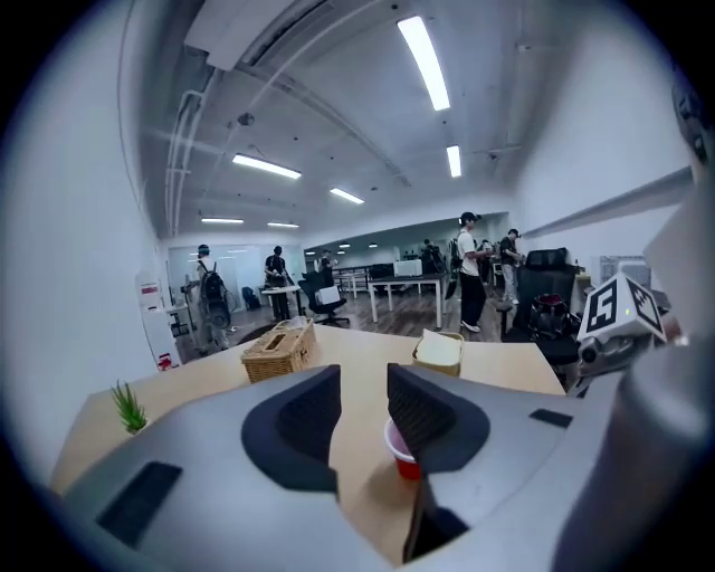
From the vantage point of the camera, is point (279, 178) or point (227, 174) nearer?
point (227, 174)

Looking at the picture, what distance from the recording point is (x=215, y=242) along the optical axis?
4.140 meters

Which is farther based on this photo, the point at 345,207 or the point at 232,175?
the point at 345,207

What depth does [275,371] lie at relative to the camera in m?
0.331

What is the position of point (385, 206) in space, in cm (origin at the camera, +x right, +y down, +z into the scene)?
(75.1, -241.5, 494.4)

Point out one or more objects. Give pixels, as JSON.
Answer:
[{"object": "red cup", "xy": [402, 455]}]

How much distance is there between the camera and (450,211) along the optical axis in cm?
431.3

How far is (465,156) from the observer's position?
119.41 inches

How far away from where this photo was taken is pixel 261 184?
359.6 centimetres

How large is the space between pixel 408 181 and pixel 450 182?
4.074 feet

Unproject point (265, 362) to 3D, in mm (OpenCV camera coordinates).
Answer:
(-215, 176, 326)

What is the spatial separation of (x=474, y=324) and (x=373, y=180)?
14.365 ft

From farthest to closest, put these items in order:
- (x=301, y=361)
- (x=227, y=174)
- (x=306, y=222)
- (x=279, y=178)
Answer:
(x=306, y=222) > (x=279, y=178) > (x=227, y=174) > (x=301, y=361)

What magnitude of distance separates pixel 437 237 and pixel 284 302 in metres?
4.707

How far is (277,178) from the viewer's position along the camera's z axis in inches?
137.68

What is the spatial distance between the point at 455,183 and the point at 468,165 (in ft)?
2.307

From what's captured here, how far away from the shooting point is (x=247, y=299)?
479.7 centimetres

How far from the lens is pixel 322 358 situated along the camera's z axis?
49.8 centimetres
